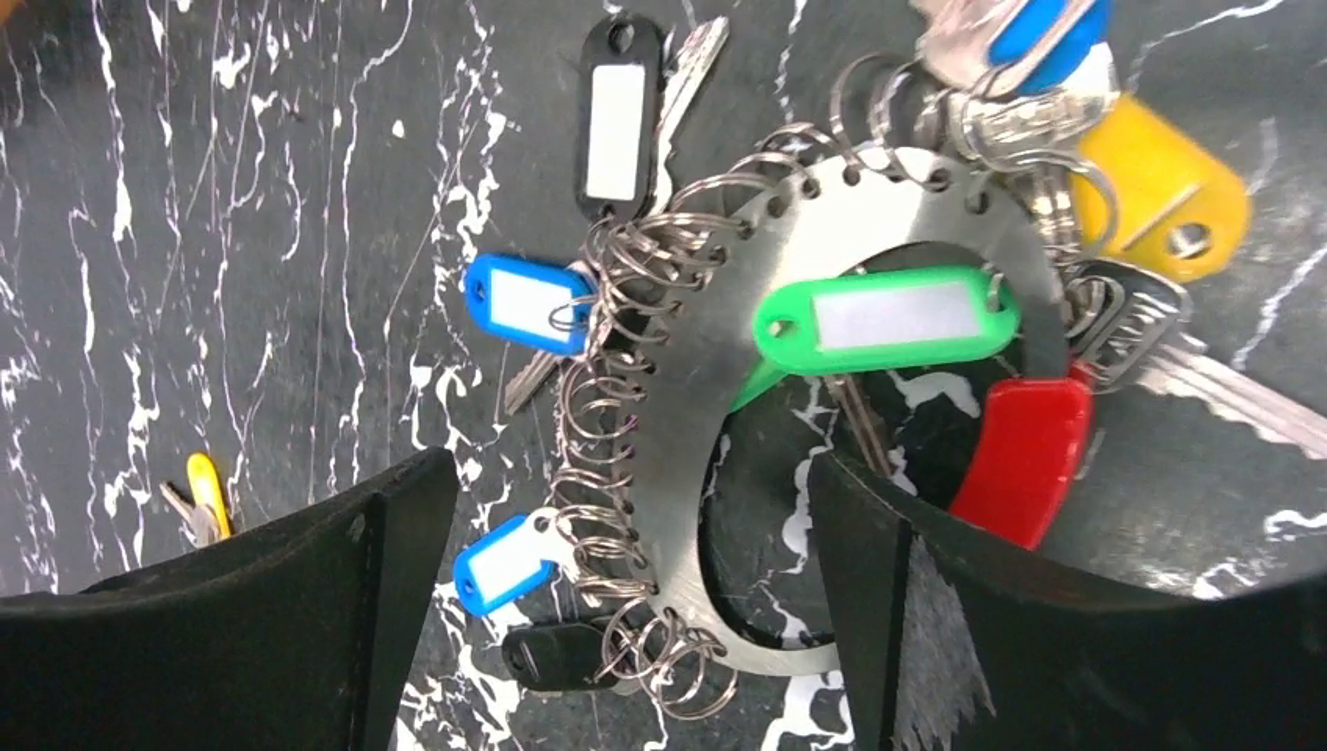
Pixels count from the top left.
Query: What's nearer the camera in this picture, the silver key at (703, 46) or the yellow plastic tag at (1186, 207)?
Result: Between the silver key at (703, 46) and the yellow plastic tag at (1186, 207), the one that comes first in depth is the yellow plastic tag.
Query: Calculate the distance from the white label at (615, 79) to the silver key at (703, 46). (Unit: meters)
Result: Measured in 3D, the distance from the white label at (615, 79) to the silver key at (703, 46) is 0.022 meters.
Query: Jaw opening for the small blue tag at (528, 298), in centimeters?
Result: The estimated width of the small blue tag at (528, 298) is 2.2 centimeters.
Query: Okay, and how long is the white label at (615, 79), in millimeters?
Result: The length of the white label at (615, 79) is about 30 millimeters.
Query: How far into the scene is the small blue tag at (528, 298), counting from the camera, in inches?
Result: The range from the camera to the small blue tag at (528, 298) is 7.0 inches.
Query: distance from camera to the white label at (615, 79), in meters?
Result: Seen from the camera, the white label at (615, 79) lies at a depth of 0.157 meters.
